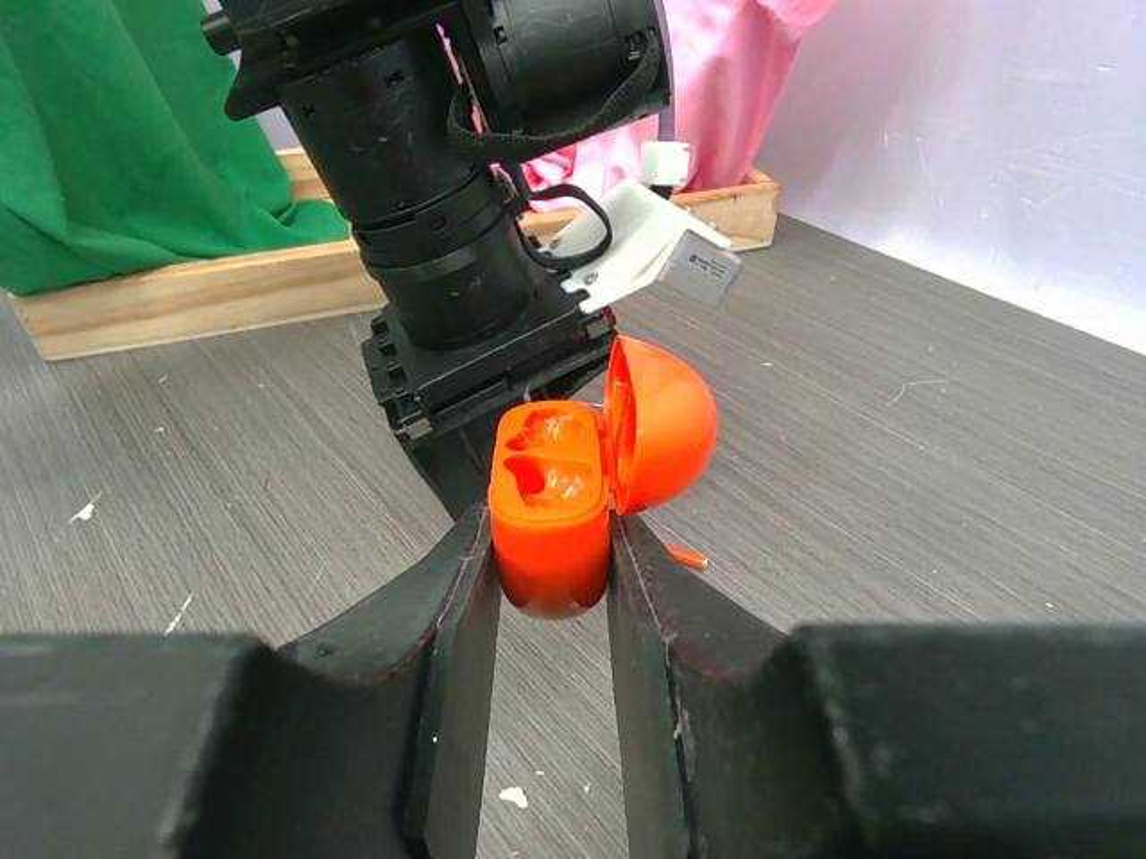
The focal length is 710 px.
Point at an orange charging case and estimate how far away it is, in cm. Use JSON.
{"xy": [570, 464], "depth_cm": 12.4}
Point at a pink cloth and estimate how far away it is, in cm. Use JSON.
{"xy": [735, 45], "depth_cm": 48.8}
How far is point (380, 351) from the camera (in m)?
0.294
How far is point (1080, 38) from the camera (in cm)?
46.3
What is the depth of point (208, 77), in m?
0.569
